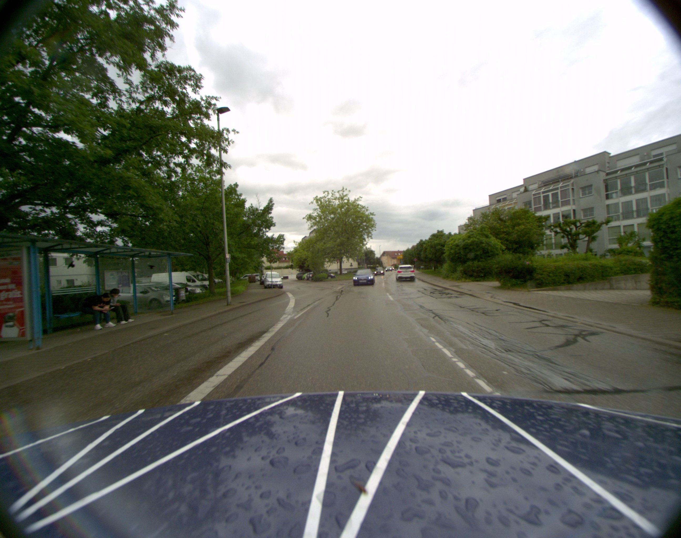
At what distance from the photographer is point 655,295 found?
648 centimetres

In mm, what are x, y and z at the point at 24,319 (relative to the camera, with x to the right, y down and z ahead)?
(-6688, 1015, 5041)

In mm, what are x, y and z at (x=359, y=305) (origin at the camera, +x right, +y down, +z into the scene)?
(806, 1513, 10739)

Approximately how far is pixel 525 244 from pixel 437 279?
10.8 metres

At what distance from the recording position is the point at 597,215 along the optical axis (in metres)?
28.8

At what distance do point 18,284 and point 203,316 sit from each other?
4444 millimetres

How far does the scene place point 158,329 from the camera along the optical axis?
7.19 m

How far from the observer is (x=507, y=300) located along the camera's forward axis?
9.99 metres

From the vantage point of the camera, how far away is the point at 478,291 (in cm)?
1314

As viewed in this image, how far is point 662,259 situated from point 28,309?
50.6 feet

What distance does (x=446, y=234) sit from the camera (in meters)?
27.2

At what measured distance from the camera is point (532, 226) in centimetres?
2411

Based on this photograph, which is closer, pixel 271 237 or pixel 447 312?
pixel 447 312

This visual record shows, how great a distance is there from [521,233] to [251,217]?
24.4m

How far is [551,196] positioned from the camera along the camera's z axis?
105ft

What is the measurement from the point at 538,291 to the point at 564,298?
241cm

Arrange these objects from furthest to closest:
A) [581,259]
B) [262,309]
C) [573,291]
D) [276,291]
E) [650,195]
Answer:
[650,195], [276,291], [581,259], [573,291], [262,309]

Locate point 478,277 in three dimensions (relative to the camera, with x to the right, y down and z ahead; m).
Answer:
(10.06, 0.42, 17.58)

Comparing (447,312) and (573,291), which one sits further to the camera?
(573,291)

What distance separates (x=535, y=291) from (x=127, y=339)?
15702mm

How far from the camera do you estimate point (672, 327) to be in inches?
205

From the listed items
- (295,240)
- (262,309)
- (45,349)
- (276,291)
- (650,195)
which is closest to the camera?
(45,349)

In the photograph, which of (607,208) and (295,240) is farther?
(295,240)
